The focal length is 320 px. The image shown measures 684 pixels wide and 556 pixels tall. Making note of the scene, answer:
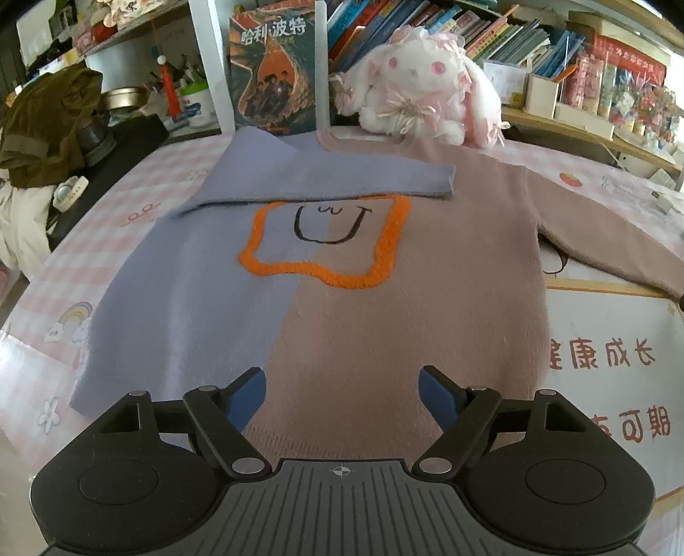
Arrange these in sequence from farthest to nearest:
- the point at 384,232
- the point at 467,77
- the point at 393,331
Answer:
the point at 467,77, the point at 384,232, the point at 393,331

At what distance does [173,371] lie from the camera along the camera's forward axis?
0.189 metres

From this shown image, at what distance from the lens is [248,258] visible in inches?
10.11

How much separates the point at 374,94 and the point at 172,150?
391 millimetres

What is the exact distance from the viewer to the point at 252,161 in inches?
14.10

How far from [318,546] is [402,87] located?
0.455 metres

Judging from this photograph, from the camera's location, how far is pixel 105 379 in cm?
18.3

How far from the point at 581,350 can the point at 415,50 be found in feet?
1.261

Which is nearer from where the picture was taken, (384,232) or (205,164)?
(384,232)

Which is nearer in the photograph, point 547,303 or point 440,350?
point 440,350

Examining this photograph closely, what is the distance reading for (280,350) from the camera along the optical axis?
0.196 m

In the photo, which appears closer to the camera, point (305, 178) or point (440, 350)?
point (440, 350)

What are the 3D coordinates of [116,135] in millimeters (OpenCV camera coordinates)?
(-474, -333, 478)

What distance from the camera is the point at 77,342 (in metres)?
0.228

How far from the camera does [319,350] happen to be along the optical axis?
0.643 feet

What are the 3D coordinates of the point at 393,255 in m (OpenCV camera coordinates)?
(0.040, -0.031, 0.246)

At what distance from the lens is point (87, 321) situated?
0.798 ft

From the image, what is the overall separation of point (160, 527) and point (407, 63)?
0.462 m

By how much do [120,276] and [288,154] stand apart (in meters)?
0.252

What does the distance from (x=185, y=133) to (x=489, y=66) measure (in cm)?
61.4

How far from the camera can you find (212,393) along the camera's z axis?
94 mm

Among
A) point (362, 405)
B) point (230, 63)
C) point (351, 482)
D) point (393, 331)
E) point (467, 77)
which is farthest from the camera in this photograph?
point (230, 63)

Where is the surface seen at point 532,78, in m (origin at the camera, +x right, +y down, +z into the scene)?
(0.313, -0.357, 0.367)
